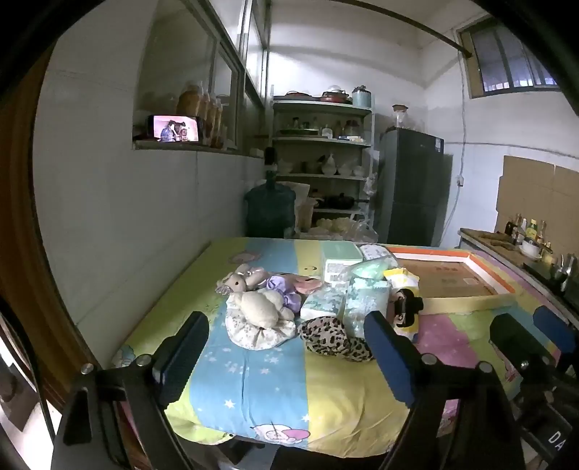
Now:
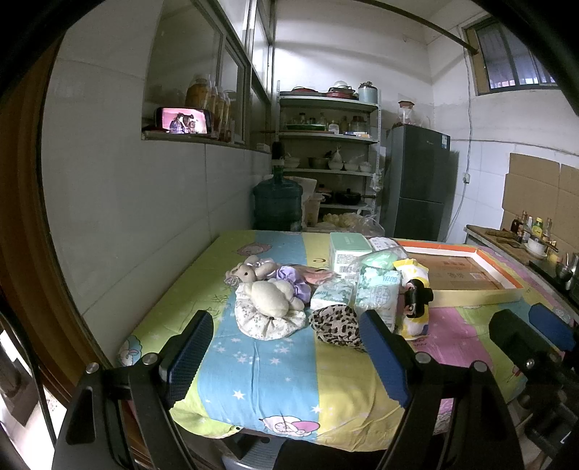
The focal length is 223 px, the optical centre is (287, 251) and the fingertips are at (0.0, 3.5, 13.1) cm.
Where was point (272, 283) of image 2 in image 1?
[262, 294]
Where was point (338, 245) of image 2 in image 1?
[329, 254]
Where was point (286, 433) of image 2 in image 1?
[278, 441]
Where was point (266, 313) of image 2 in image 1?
[256, 324]
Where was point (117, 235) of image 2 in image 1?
[108, 246]
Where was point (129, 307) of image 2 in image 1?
[122, 317]
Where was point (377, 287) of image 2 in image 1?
[366, 297]
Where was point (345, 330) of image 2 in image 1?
[333, 341]
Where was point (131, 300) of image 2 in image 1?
[123, 310]
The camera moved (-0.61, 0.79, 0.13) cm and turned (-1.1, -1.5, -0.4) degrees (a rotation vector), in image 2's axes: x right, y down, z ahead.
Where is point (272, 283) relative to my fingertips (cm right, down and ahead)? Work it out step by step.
Same point in image 1: (262, 294)
Lens distortion: small
With the camera's turn undone = (262, 294) rotated by (1.1, 1.5, 0.4) degrees = (268, 289)
Disparity in y = 289 - 283 = 6 px, too small to triangulate
Depth by eye ≈ 27.5 cm
Right of the camera = (x - centre x) · depth / focal length = (272 - 287) · 27.5 / 223 = -1.8 cm
Down from the camera = (y - centre y) · depth / focal length = (283 - 251) · 27.5 / 223 = 3.9 cm
Offset = (right, down, depth) - fingertips = (-1.8, 3.9, 27.5) - (0.0, 3.5, 13.1) = (-1.8, 0.4, 14.4) cm
Would closing now pinch that exact spot? no
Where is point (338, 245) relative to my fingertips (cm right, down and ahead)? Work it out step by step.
Same point in image 1: (329, 254)
Lens distortion: small
With the camera's turn undone = (329, 254) rotated by (1.1, 1.5, 0.4) degrees = (335, 250)
Disparity in y = 250 - 245 = 5 px, too small to triangulate
Depth by eye ≈ 37.3 cm
Right of the camera ≈ 8.8 cm
Down from the camera ≈ -1.0 cm
Offset = (right, down, depth) - fingertips = (8.8, -1.0, 37.3) - (0.0, 3.5, 13.1) = (8.8, -4.5, 24.2) cm
Would closing now pinch that exact spot? no
